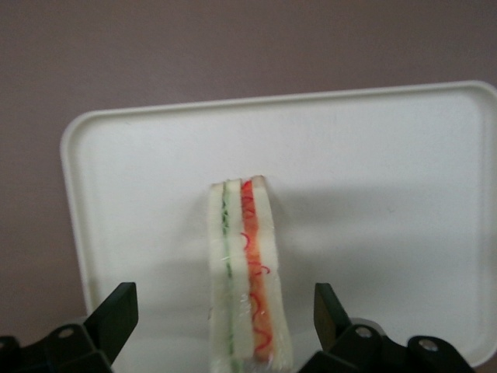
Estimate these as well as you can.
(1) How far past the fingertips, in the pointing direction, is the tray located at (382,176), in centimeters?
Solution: about 10.7 centimetres
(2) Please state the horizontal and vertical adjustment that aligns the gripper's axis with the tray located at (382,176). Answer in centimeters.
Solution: 12.8 centimetres right, then 4.7 centimetres up
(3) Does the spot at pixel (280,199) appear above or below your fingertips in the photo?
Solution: above
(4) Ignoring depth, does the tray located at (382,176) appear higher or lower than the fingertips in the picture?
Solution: higher
